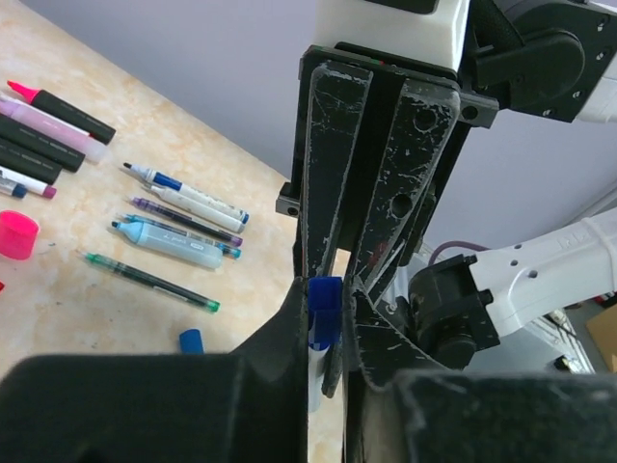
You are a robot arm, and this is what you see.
Comparing the point at x=416, y=117 with the point at x=256, y=160, the nearer to the camera is the point at x=416, y=117.
In this image, the depth of the point at x=552, y=82 is roughly 21.4 cm.
The camera sees the point at x=522, y=289 at a depth of 34.9 cm.
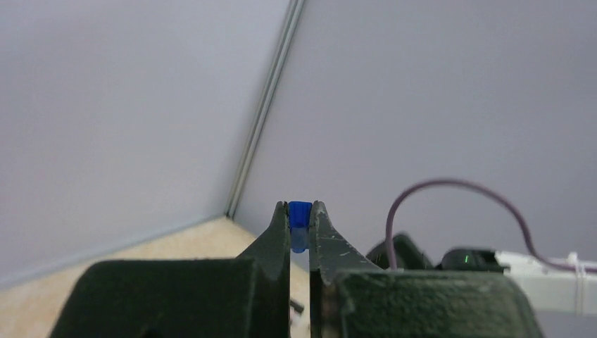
Comparing the point at x=110, y=101 with the point at x=327, y=61, the nearer to the camera is the point at x=110, y=101.
In this image, the depth of the point at x=42, y=323 is roughly 46.2 cm.
The camera sees the point at x=419, y=175 at a depth of 74.0 cm.
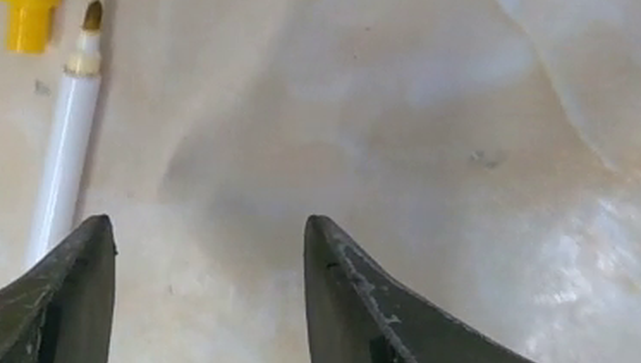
In this image, the depth of the point at x=317, y=203 is roughly 16.5 cm.
The camera sees the point at x=332, y=54 at a depth of 15.6 cm.
